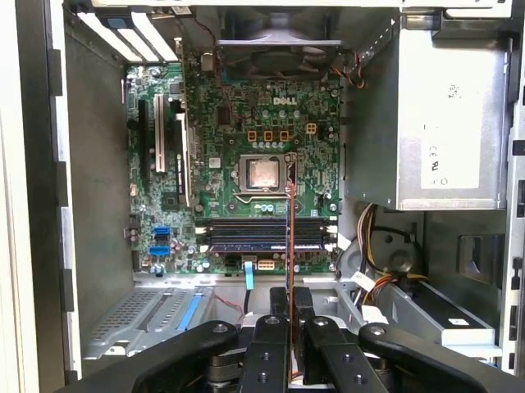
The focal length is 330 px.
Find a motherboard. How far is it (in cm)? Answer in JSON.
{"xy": [219, 145], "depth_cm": 37.5}
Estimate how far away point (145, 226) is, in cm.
38.2
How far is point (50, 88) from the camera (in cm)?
21.9
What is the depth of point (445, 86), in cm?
23.1
